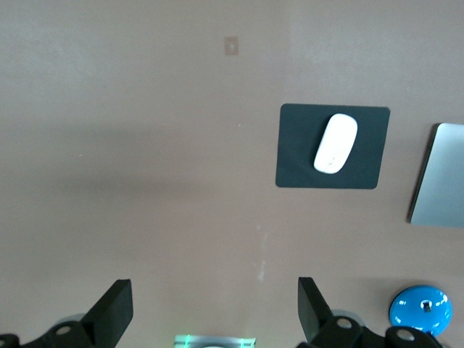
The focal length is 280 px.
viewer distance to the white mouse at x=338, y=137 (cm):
51.3
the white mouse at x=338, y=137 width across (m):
0.059
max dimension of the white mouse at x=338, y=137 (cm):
11.2
